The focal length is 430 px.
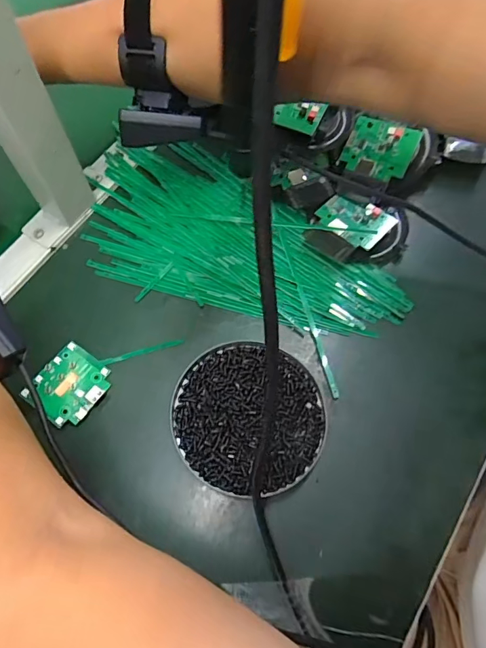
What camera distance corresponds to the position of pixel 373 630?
0.960 feet

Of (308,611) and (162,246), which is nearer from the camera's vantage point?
(308,611)

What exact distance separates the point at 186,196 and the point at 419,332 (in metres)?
0.25

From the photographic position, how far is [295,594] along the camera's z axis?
29.5 cm

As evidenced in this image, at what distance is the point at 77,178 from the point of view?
38.3cm

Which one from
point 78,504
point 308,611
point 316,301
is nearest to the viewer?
point 78,504

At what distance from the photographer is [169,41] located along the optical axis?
0.29 m

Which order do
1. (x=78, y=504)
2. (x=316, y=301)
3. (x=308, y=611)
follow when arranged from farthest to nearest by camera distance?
(x=316, y=301) → (x=308, y=611) → (x=78, y=504)

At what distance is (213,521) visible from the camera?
1.307 feet

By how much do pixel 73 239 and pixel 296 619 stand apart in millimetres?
356

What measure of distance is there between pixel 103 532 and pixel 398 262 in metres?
0.32

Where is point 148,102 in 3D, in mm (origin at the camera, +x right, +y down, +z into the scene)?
(-76, -176, 334)

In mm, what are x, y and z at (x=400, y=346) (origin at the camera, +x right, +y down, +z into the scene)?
(128, 18, 372)

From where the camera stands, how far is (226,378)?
333 millimetres

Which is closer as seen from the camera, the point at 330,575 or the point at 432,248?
the point at 330,575

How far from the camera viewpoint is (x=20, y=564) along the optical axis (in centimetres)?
15.4

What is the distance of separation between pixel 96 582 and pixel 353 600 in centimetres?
20.7

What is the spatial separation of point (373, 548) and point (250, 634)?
0.18 m

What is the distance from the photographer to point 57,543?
170 millimetres

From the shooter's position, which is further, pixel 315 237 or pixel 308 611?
pixel 315 237

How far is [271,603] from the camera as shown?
29.2 cm

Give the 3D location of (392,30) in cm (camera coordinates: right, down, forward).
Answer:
(9.2, -18.2, 27.3)

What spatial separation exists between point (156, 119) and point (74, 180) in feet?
0.33
